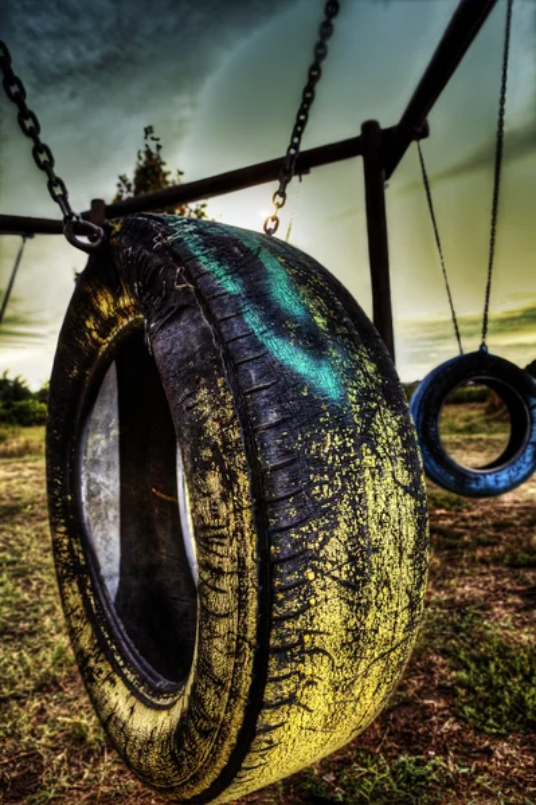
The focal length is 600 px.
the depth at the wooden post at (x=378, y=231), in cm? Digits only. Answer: 319.7
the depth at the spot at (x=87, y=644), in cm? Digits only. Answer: 225.8
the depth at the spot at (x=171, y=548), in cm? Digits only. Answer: 275.4
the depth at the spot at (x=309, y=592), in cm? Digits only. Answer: 146.6
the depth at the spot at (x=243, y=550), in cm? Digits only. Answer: 146.5
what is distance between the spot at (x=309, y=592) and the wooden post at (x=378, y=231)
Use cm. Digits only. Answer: 225.7
